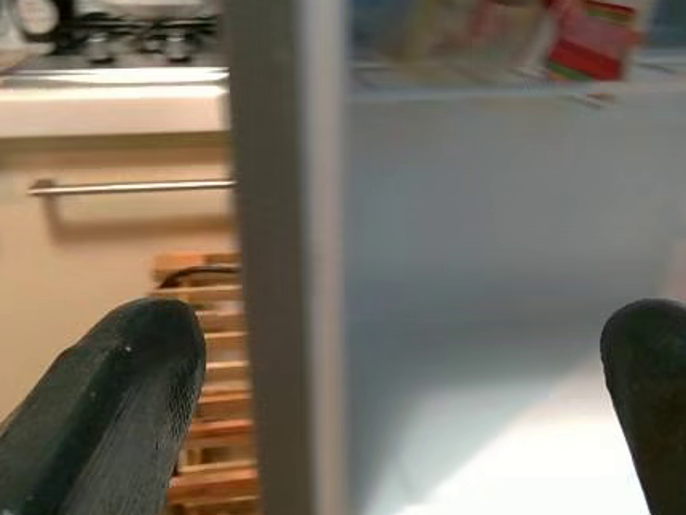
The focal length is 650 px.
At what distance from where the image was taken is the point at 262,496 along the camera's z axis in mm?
258

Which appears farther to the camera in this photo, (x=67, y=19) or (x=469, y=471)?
(x=67, y=19)

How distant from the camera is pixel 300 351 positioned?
23.3 cm

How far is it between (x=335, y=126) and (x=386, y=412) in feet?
0.713

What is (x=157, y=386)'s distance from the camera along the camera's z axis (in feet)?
0.265

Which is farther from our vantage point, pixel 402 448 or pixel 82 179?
pixel 82 179

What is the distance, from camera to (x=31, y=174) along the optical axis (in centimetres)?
60.7

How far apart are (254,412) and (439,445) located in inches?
5.81

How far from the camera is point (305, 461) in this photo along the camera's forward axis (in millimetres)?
254

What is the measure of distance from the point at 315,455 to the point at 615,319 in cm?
18.0

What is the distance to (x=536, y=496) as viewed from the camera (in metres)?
0.322

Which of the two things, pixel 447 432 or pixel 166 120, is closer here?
pixel 447 432

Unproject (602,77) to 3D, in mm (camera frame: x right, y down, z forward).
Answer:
(129, -90, 323)

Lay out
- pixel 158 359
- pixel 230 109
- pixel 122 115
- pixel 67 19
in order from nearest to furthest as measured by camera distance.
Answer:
pixel 158 359, pixel 230 109, pixel 122 115, pixel 67 19

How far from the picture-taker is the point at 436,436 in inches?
14.14

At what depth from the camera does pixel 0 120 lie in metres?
0.573

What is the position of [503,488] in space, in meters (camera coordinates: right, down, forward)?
(0.082, 0.118, 0.327)

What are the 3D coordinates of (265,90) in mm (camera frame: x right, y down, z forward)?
(-23, -49, 190)

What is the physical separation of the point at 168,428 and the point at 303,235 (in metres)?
0.133

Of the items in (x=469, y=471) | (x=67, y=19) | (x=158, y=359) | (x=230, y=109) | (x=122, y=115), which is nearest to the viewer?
(x=158, y=359)

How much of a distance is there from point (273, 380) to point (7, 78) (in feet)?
1.722

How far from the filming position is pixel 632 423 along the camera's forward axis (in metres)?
0.092

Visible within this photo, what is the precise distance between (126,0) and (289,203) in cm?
75.9
